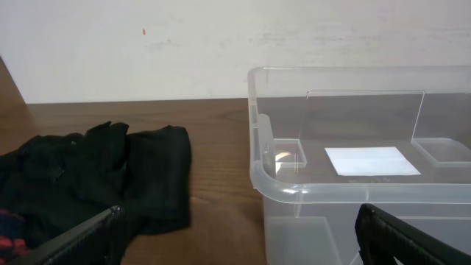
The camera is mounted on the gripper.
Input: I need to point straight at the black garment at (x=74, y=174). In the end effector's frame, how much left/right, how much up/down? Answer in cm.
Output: Left 19.6cm and down 9.8cm
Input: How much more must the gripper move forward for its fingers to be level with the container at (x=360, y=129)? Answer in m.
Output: 0.308m
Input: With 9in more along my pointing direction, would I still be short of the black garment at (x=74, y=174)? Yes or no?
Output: No
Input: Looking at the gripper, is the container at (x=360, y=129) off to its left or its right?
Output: Right
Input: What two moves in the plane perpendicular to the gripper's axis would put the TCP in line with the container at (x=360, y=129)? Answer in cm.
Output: Right 21.8cm and down 10.7cm
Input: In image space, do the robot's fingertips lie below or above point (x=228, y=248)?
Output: Above
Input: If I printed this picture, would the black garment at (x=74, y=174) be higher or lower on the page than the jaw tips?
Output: Higher
